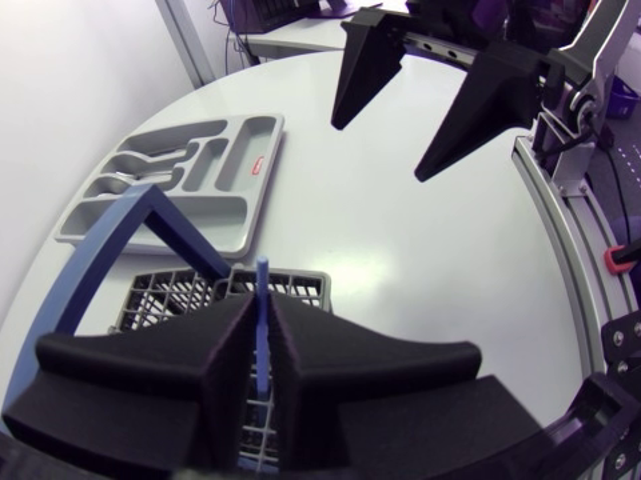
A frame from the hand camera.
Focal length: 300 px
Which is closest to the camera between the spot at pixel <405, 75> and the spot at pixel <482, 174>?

It's the spot at pixel <482, 174>.

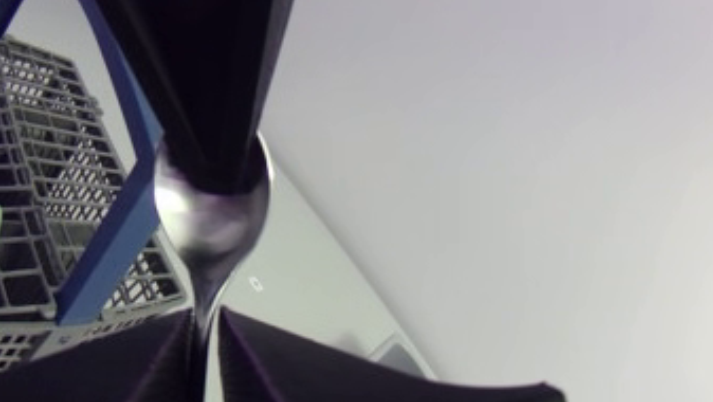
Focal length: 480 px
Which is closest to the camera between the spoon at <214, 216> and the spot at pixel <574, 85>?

It's the spoon at <214, 216>.

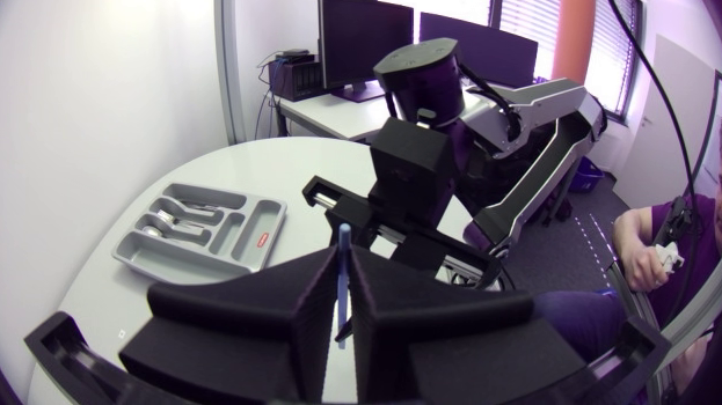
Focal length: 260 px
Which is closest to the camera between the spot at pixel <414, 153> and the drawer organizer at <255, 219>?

It's the spot at pixel <414, 153>.

